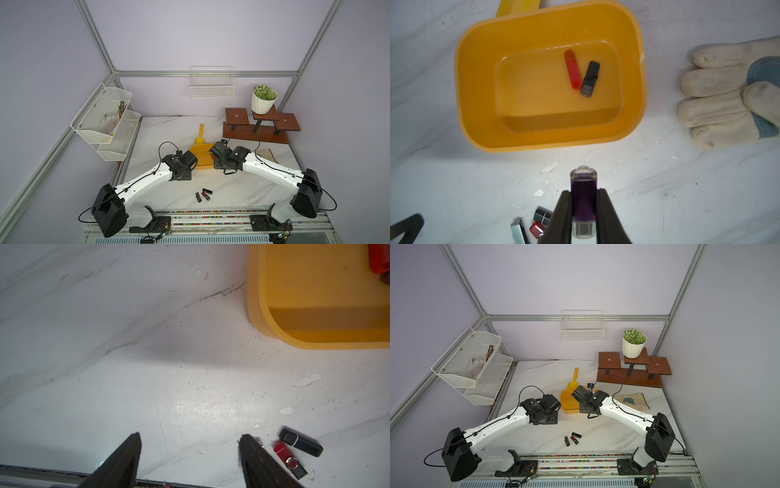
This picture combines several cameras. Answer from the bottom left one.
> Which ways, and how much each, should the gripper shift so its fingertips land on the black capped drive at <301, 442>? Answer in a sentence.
Shift 14.8cm to the right, 8.5cm down and 5.8cm forward.
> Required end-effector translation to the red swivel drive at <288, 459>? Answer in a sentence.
Move the gripper 13.3cm to the right, 10.7cm down and 5.0cm forward.
